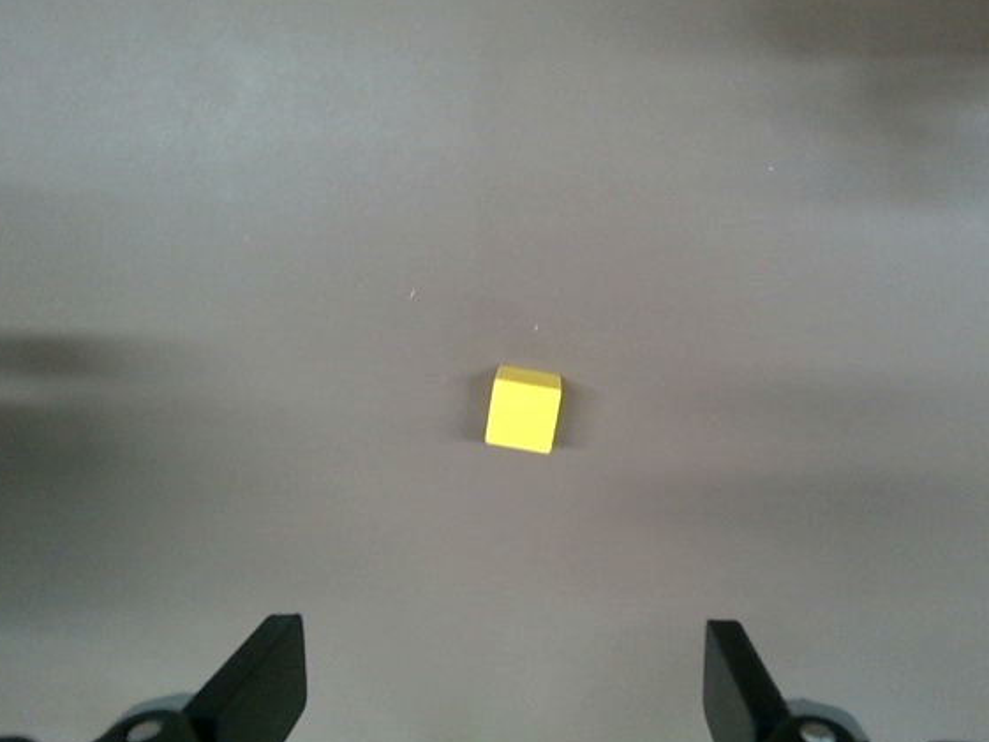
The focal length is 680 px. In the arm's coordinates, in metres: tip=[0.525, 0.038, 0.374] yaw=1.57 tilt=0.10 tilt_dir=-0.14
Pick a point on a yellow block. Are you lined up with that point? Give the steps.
Yellow block: at (526, 395)
Spot straight below the gripper: (543, 361)
Error right in the picture: about -0.013 m
Error up in the picture: about -0.016 m
Picture right, in the arm's axes = (cos(yaw), sin(yaw)) = (cos(1.57), sin(1.57)) = (0.001, 1.000)
Picture up, in the arm's axes = (-sin(yaw), cos(yaw)) = (-1.000, 0.001)
Move = error right * picture right + error up * picture up = -0.013 * (0.001, 1.000) + (-0.016) * (-1.000, 0.001) = (0.016, -0.013) m
Goal = tip + move = (0.525, 0.038) + (0.016, -0.013) = (0.541, 0.025) m
Distance to move = sqrt(0.016^2 + (-0.013)^2) = 0.021 m
Lined up (within 0.02 m)? 0.021 >= 0.02, so no
